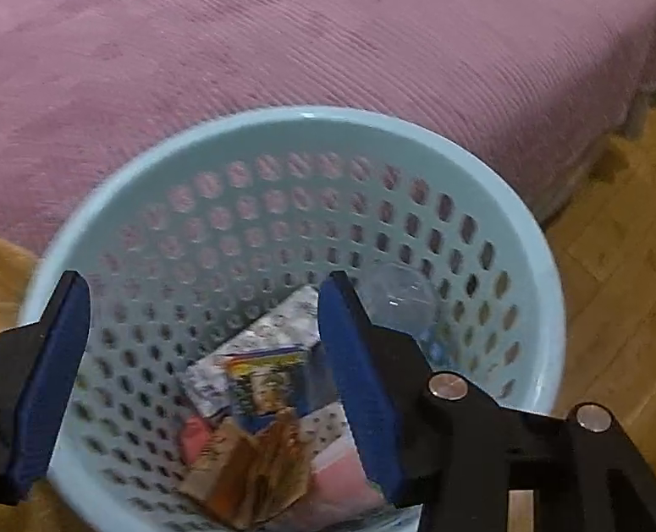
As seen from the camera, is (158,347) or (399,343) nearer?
(399,343)

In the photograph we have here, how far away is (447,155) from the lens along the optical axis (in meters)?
0.291

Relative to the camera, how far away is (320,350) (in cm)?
38.8

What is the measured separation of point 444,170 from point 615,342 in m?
0.878

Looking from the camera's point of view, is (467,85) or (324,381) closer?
(324,381)

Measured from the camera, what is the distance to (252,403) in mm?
366

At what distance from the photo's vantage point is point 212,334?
0.433m

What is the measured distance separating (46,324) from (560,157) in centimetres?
82.0

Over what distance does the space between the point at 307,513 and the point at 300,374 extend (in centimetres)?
10.9

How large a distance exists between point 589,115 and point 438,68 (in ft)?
1.082

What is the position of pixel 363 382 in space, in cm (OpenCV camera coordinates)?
(0.7, 2.3, 10.0)

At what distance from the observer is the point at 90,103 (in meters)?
0.615

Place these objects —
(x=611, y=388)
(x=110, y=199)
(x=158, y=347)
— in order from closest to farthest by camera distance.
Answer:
(x=110, y=199) < (x=158, y=347) < (x=611, y=388)

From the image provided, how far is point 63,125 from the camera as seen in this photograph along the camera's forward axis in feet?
1.945

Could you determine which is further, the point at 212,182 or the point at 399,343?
the point at 212,182

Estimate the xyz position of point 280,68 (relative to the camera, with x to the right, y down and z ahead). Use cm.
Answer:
(-5.6, -25.0, 62.9)

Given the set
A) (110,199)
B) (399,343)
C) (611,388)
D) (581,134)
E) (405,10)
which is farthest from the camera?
(611,388)

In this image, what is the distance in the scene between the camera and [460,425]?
8.3 cm

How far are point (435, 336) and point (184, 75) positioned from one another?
18.76 inches

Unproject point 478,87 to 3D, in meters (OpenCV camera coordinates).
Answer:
(0.194, -0.209, 0.602)

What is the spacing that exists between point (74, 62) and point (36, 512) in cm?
69.5

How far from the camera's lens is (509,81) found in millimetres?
617

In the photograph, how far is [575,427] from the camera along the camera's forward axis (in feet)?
0.272
